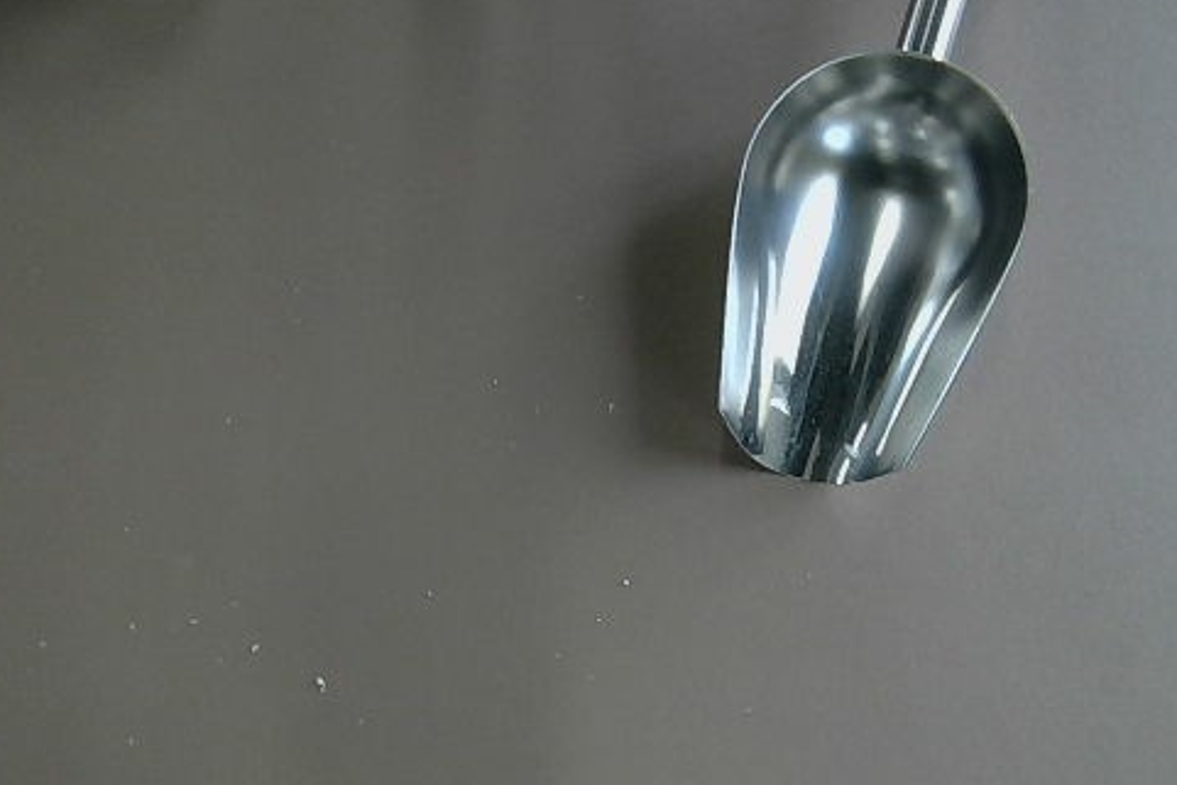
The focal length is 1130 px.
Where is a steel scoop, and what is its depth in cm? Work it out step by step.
Position in the image: (869, 292)
Edge pixels: (755, 134), (1027, 168)
Apparent span = sqrt((1027 - 755)**2 + (168 - 134)**2) = 274 px
Physical span ~ 9.1 cm
Depth = focal length * physical span / apparent span = 1130 * 9.1 / 274 = 37.5 cm
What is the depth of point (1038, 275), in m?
0.415
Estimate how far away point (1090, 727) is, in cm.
39.2
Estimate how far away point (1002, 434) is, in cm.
40.8
